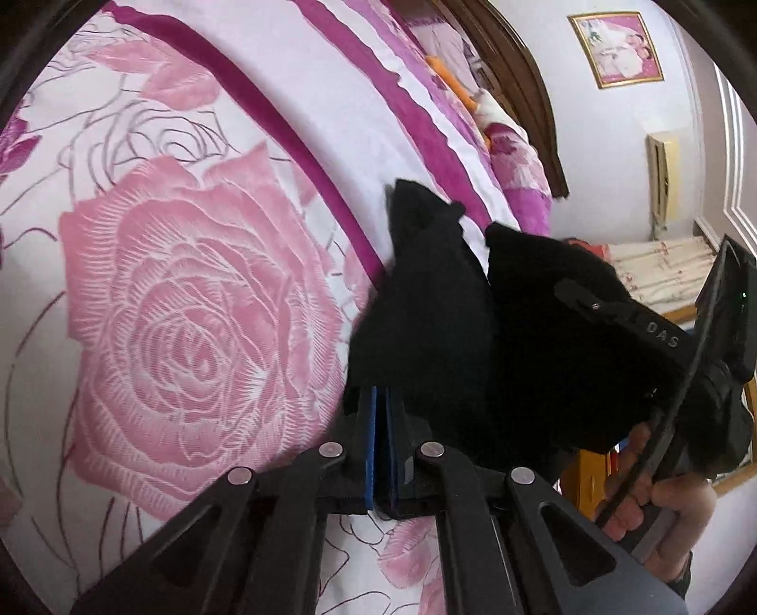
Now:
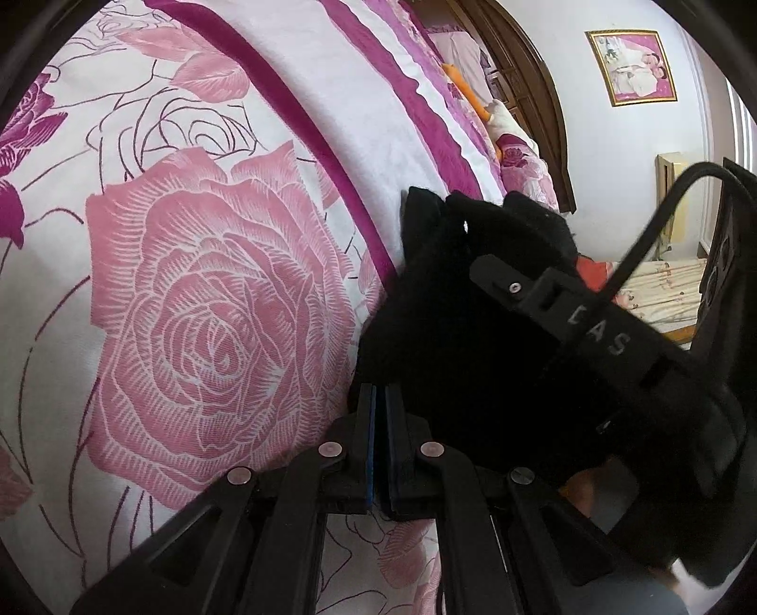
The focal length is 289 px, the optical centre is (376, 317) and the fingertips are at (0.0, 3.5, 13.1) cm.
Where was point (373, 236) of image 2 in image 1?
[355, 231]
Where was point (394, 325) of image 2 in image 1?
[389, 322]
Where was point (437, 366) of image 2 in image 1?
[432, 360]
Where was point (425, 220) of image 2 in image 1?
[412, 211]
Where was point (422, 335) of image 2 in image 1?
[414, 329]
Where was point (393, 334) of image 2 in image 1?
[384, 329]
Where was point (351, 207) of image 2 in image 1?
[330, 203]
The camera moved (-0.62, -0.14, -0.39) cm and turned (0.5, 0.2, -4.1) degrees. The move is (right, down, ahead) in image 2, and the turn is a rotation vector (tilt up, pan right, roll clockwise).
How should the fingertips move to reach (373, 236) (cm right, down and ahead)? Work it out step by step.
Match in image 1: (355, 231)
Lens distortion: small
Corrected for the turn = (355, 231) rotated by (-0.5, -0.2, 4.1) degrees = (360, 232)
Disparity in x = 360 − 373 = -13 px
Pixels from centre = 360 − 376 = -16 px
Depth = (focal length × move right − pixels from centre × move ahead) / disparity = (289 × (-0.62) − (-16) × (-0.39)) / (-13) = (-179.18 − 6.24) / (-13) = -185.42 / (-13) = 14.3 cm
Right of the camera = (x − centre x) × depth / focal length = (373 − 376) × 14.3 / 289 = -0.1 cm
Down from the camera = (y − centre y) × depth / focal length = (236 − 317) × 14.3 / 289 = -4.0 cm
Offset = (right, down, depth) − fingertips = (-0.1, -4.0, 14.3) − (0.0, 3.5, 13.1) = (-0.1, -7.5, 1.2) cm
Would the fingertips close on that exact spot? no
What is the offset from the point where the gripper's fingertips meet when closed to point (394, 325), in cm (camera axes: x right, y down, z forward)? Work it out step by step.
Match in image 1: (389, 322)
Lens distortion: small
Corrected for the turn = (389, 322) rotated by (-0.5, -0.2, 4.1) degrees = (388, 325)
Disparity in x = 388 − 394 = -6 px, too small to triangulate
Estimated depth ≈ 13.8 cm
Right of the camera = (x − centre x) × depth / focal length = (394 − 376) × 13.8 / 289 = 0.9 cm
Down from the camera = (y − centre y) × depth / focal length = (325 − 317) × 13.8 / 289 = 0.4 cm
Offset = (right, down, depth) − fingertips = (0.9, 0.4, 13.8) − (0.0, 3.5, 13.1) = (0.9, -3.1, 0.7) cm
Would the fingertips close on that exact spot? no
